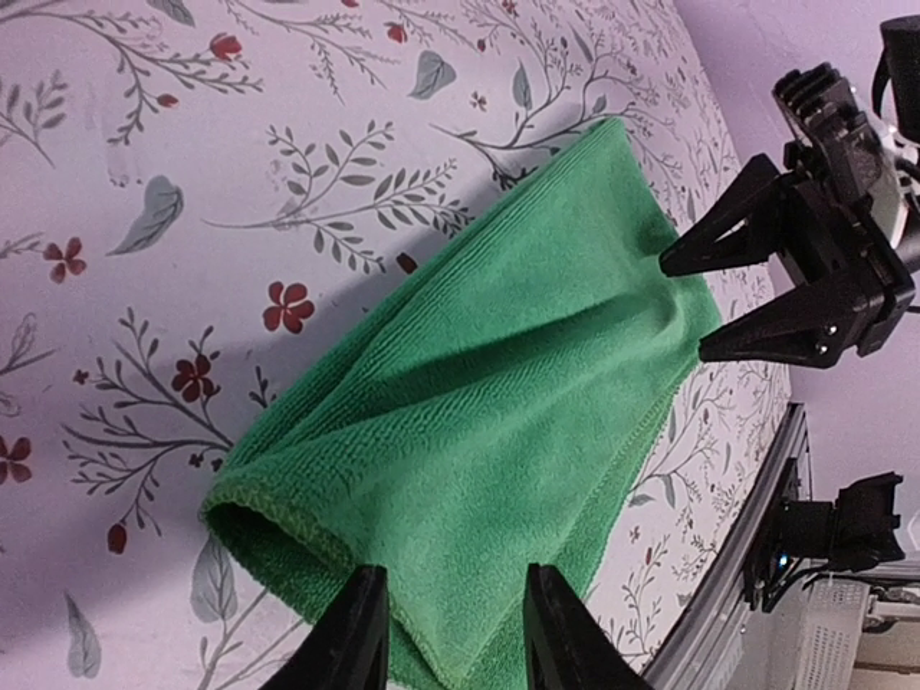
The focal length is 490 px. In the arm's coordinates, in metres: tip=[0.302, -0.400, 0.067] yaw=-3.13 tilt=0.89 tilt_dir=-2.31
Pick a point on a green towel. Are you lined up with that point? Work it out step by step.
Green towel: at (467, 442)
Spot straight below the gripper: (377, 553)
Gap right in the picture: about 0.029 m
Gap up in the picture: about 0.029 m
Picture right, in the arm's axes = (cos(yaw), sin(yaw)) = (cos(-3.13), sin(-3.13)) = (-1.000, -0.012)
Picture up, in the arm's axes = (-sin(yaw), cos(yaw)) = (0.012, -1.000)
Move = gap right * picture right + gap up * picture up = 0.029 * (-1.000, -0.012) + 0.029 * (0.012, -1.000) = (-0.029, -0.029) m
New position = tip + move = (0.302, -0.400) + (-0.029, -0.029) = (0.273, -0.429) m
Distance to move = sqrt((-0.029)^2 + (-0.029)^2) = 0.041 m
Lined up (within 0.02 m)? 0.041 >= 0.02, so no
